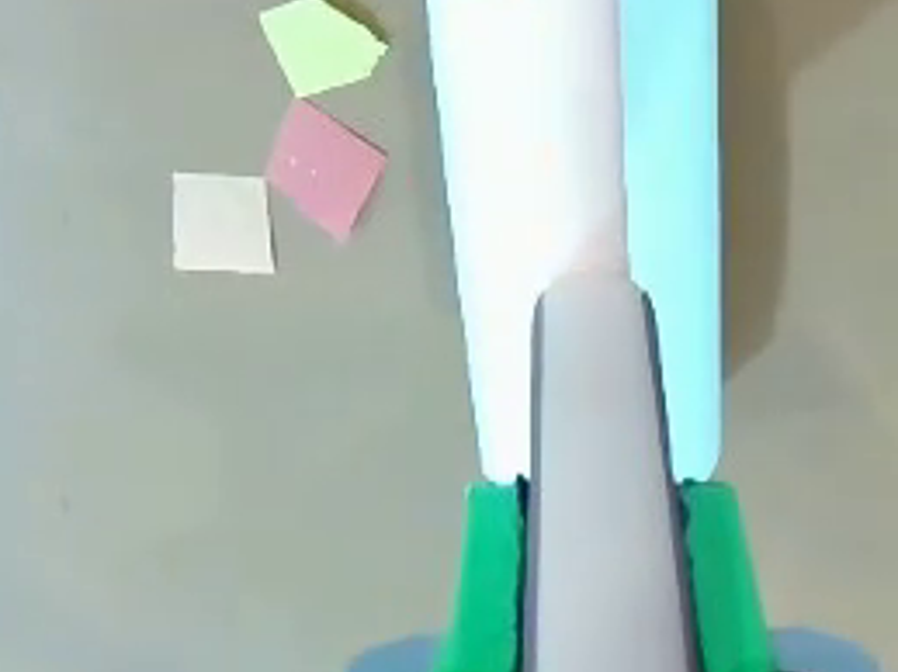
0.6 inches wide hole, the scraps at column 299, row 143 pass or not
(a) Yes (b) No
b
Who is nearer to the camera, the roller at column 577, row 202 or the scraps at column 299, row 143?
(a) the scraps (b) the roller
b
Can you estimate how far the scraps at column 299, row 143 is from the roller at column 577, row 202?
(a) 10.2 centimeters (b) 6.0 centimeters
a
